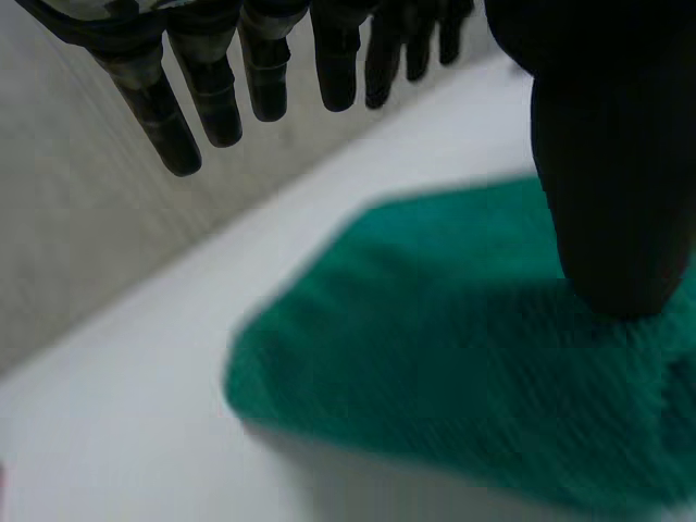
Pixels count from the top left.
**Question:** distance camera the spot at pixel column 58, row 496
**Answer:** 10 inches.

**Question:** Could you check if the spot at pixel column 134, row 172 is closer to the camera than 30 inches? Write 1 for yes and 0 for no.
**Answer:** 1

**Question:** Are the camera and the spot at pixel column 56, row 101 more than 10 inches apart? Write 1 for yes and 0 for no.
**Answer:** 1

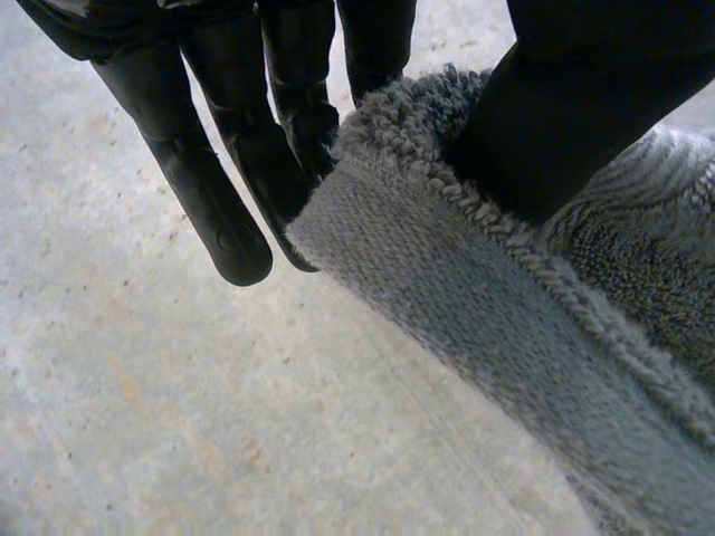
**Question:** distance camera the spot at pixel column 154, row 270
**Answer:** 28 inches.

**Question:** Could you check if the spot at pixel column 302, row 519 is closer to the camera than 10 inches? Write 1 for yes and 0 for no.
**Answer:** 0

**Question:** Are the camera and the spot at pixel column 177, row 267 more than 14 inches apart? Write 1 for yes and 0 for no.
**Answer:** 1

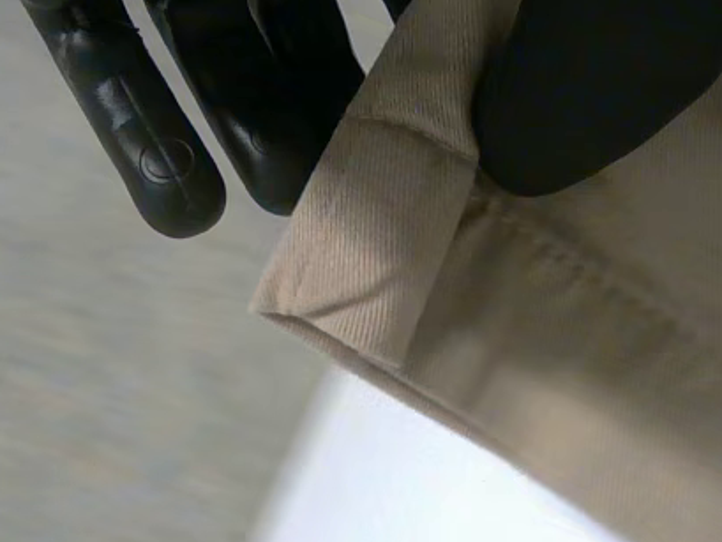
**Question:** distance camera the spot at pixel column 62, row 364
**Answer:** 22 inches.

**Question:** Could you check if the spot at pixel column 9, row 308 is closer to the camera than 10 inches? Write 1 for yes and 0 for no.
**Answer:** 0

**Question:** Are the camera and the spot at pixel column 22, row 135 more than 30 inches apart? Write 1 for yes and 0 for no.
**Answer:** 0

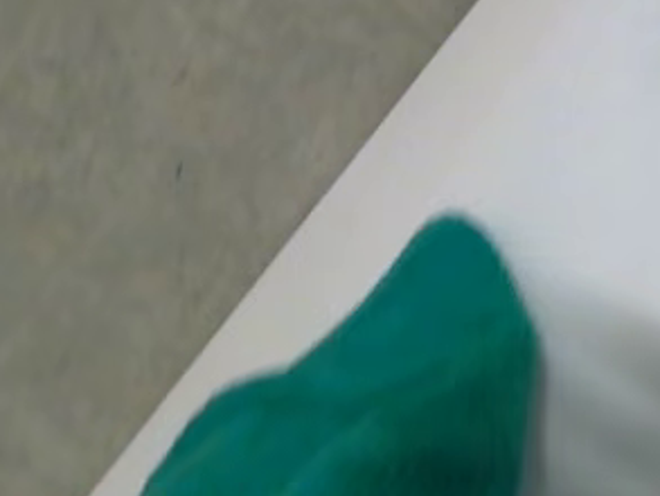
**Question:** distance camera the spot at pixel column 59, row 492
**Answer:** 27 inches.

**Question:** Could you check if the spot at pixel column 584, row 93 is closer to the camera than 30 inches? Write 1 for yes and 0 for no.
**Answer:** 1

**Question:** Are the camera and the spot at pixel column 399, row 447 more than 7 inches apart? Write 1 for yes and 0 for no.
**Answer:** 1

